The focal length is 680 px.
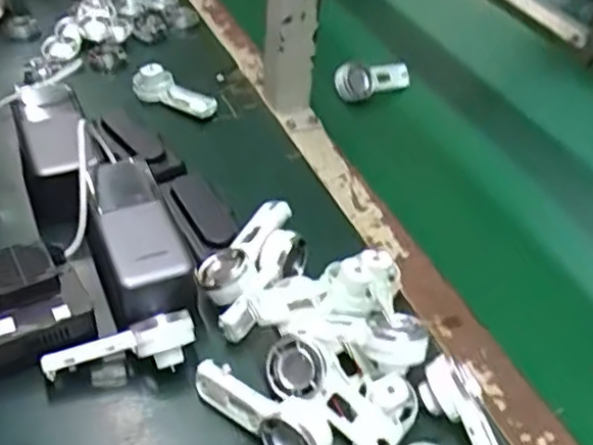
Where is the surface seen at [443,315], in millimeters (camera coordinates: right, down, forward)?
(108, 69, 500)

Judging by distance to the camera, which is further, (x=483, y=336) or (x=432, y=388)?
(x=483, y=336)

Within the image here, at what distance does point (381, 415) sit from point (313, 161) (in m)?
0.28

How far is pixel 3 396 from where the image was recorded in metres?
0.42

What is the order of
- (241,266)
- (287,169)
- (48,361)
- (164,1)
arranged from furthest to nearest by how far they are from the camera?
(164,1) > (287,169) > (241,266) > (48,361)

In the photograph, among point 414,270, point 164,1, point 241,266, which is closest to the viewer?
point 241,266

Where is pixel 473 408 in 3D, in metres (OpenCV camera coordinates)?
(0.107, 0.113, 0.410)

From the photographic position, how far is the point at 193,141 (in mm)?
659

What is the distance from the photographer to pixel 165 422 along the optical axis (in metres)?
0.42

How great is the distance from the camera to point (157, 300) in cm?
44.8

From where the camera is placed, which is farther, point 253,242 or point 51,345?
point 253,242

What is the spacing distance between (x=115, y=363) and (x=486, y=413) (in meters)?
0.24

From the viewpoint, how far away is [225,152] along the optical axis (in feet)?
2.15

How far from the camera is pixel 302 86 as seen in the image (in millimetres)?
675

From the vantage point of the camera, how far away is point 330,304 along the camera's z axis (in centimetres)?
44.9

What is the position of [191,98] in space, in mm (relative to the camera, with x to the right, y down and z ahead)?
(-104, -122, 671)

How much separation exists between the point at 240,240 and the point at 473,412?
7.88 inches

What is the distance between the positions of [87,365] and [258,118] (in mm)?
318

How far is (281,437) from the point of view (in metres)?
0.39

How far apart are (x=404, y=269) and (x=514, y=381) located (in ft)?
0.38

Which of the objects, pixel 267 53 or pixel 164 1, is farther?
pixel 164 1

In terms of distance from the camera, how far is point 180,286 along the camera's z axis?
453 mm

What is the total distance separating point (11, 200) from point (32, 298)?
0.15m
